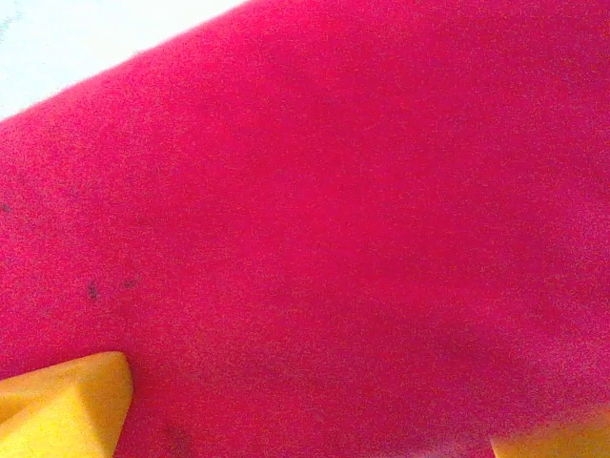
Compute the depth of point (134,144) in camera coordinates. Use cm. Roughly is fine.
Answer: 11 centimeters
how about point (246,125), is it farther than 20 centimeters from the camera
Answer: no
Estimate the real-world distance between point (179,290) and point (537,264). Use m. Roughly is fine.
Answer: 0.09 meters
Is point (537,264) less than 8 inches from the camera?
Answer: yes
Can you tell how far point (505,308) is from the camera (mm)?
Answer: 85 millimeters
